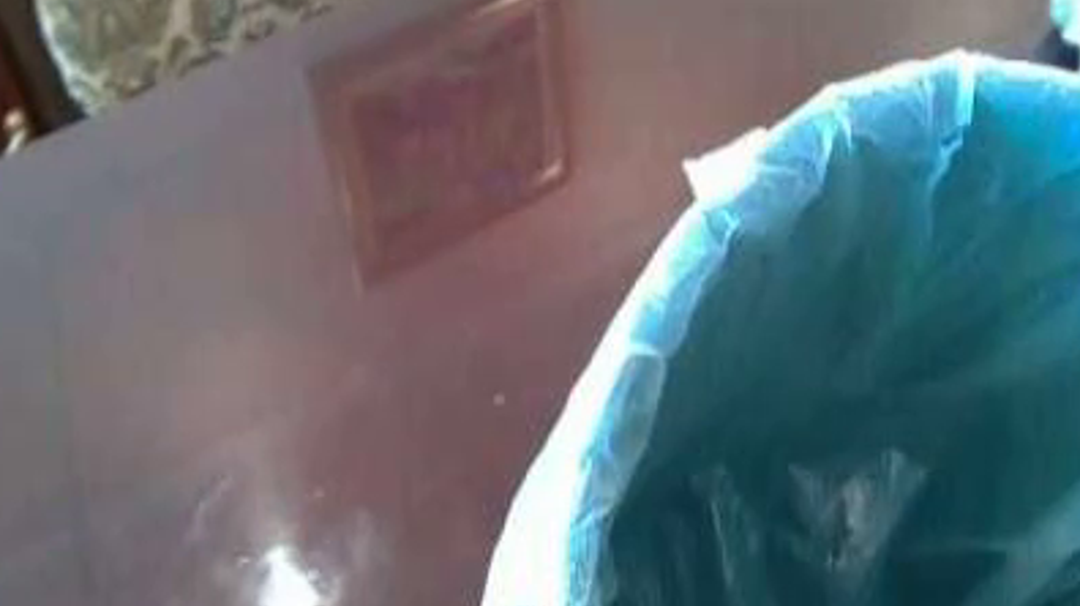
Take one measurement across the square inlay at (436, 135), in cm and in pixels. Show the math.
Real size ≈ 22.0 cm
Endpoints: (336, 179), (564, 81)
Apparent size = √((564 − 336)² + (179 − 81)²) = 248 px
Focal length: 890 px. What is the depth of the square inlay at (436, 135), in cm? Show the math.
Distance = focal length × real size / apparent size = 890 × 22.0 / 248 = 79.0 cm
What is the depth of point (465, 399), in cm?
62.9
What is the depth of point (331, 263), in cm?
72.6
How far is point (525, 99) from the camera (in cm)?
81.7
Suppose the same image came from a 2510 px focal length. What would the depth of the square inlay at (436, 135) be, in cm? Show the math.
Distance = focal length × real size / apparent size = 2510 × 22.0 / 248 = 222.7 cm
